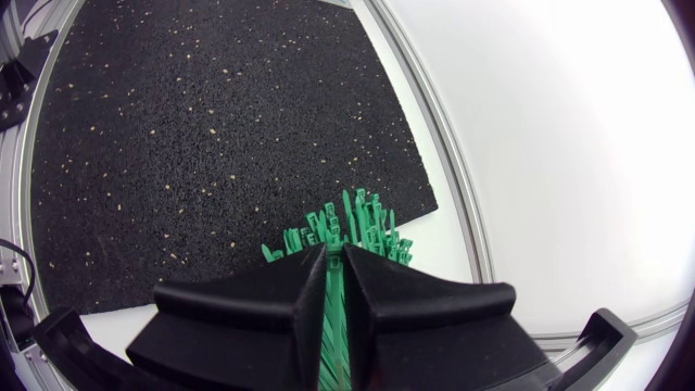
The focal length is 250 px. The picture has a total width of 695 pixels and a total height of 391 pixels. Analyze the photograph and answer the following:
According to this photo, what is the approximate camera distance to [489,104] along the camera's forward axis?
40.6 centimetres

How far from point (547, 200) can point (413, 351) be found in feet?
1.574

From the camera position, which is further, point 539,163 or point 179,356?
point 539,163

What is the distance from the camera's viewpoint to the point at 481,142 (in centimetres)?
43.8

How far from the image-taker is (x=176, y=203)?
21.1 centimetres

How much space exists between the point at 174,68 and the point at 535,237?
653mm

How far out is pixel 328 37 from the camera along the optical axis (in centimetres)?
39.4

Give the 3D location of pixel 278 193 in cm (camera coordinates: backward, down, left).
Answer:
(-27.2, 1.2, 6.6)

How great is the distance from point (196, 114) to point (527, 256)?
1.985ft

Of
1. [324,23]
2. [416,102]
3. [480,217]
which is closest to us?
[324,23]

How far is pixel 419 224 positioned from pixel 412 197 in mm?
51

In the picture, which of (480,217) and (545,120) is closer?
(545,120)

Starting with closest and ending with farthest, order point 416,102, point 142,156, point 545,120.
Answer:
point 142,156, point 545,120, point 416,102

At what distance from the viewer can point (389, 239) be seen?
0.223 m

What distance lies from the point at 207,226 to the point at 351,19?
0.489m

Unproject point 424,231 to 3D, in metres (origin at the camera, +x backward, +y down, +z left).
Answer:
(-0.394, 0.082, -0.146)

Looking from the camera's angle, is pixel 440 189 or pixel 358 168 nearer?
pixel 358 168

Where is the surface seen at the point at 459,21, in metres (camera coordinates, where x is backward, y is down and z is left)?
(-0.402, -0.352, -0.265)

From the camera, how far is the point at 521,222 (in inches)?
15.06

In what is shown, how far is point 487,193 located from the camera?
44.4 centimetres

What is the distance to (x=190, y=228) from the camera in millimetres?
212

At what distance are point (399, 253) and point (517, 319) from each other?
448mm

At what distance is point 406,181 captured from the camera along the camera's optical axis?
38.4cm
